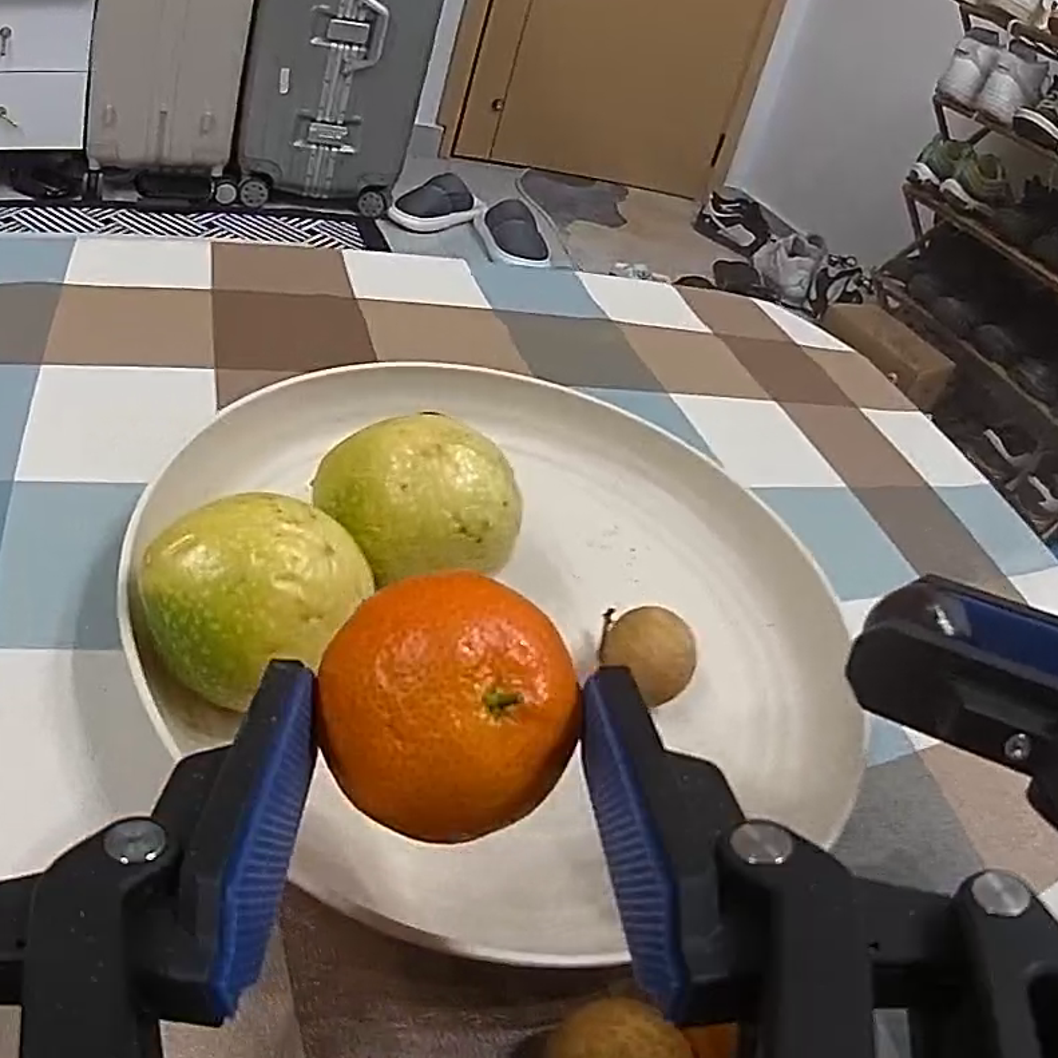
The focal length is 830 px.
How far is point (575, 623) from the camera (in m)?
0.263
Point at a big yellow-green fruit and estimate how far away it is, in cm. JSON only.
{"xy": [252, 578], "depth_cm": 18.3}
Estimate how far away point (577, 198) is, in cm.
226.1
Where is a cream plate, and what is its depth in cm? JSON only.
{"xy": [630, 518], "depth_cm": 30.9}
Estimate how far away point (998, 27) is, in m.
1.360
